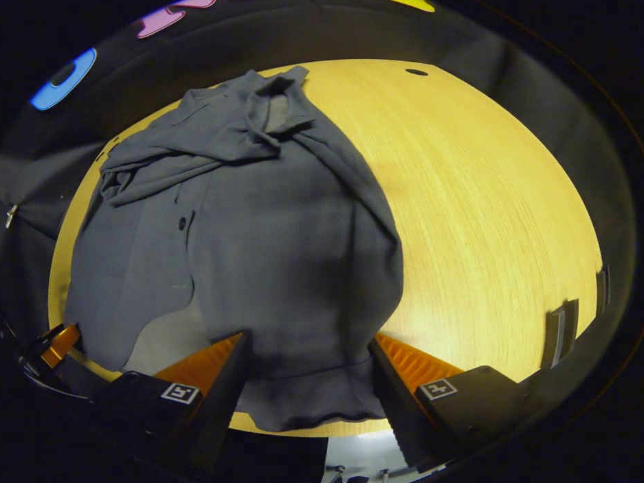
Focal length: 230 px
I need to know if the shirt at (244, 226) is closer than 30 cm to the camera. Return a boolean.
true

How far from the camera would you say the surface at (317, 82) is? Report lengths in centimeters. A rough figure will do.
It's 31 cm away.

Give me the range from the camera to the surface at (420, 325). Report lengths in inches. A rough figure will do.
5 in.

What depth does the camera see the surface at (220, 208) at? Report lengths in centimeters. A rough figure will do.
I'd estimate 20 cm.

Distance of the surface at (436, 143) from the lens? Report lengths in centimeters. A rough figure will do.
Looks like 21 cm.

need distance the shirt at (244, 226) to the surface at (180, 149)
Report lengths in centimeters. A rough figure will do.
About 15 cm, straight-line.

